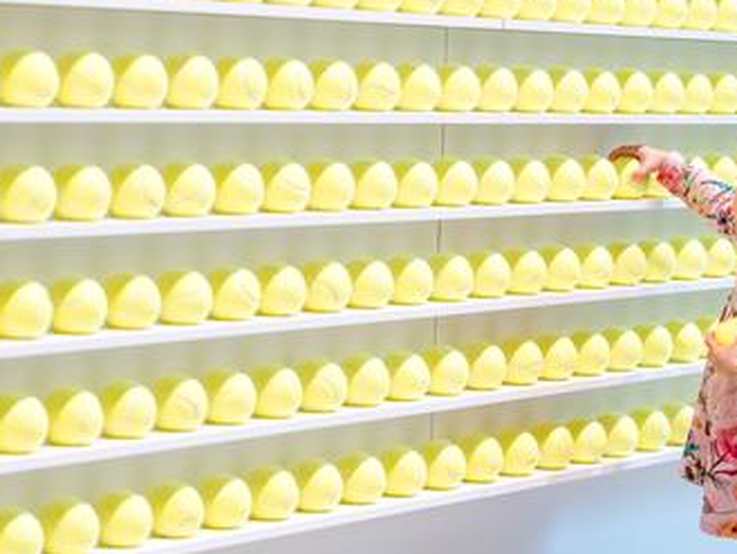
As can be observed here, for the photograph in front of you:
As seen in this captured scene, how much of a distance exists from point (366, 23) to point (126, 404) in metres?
1.02

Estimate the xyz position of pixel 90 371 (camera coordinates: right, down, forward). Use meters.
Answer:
(-0.52, 0.17, 3.94)

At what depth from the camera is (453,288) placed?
14.4 ft

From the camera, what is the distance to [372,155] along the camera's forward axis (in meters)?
4.41

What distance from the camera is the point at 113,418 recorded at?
3.81 meters

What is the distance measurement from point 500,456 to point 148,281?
111 centimetres

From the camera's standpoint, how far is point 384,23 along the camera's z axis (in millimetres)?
4327

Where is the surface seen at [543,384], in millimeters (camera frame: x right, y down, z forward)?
(387, 238, 4632)

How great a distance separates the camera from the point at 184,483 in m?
4.04

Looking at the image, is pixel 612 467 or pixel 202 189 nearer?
pixel 202 189

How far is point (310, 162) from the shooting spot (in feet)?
13.6

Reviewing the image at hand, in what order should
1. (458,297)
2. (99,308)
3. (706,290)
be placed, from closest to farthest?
(99,308)
(458,297)
(706,290)

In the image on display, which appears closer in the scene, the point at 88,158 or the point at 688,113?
the point at 88,158

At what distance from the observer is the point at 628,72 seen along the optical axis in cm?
477

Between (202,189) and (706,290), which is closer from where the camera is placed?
(202,189)

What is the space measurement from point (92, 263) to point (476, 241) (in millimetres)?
1051

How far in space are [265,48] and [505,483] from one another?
111cm

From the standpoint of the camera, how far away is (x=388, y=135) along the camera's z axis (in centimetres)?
445

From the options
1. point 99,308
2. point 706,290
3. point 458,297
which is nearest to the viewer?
point 99,308

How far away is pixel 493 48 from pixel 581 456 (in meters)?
0.95

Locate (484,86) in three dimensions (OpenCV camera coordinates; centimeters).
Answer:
(25, -40, 442)

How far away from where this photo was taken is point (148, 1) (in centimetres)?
368

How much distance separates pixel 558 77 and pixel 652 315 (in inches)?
31.4
